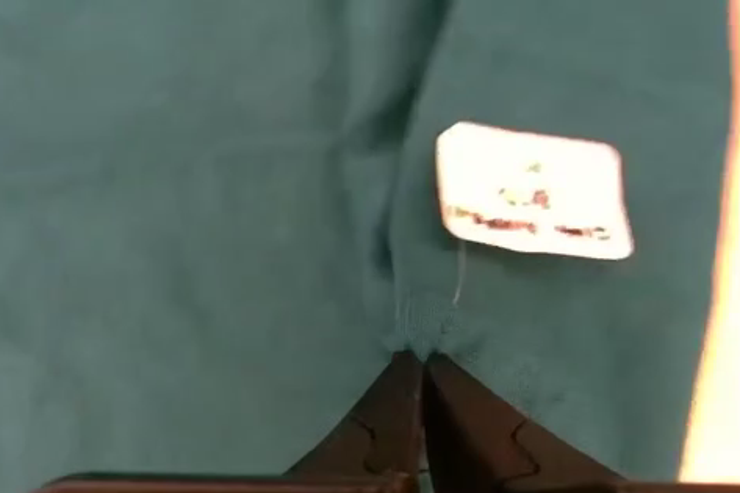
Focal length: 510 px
1. Actual length of the small white label, please.
A: 6 centimeters
B: 10 centimeters
A
2. Please tell me the depth of the cloth as seen from the camera.
A: 21 centimeters
B: 15 centimeters
B
3. What's the camera's distance to the small white label?
A: 39 centimeters
B: 64 centimeters
C: 14 centimeters
D: 23 centimeters
C
4. How distant is the small white label at 531,187 from the cloth at 163,252?
A: 11 centimeters
B: 6 centimeters
A
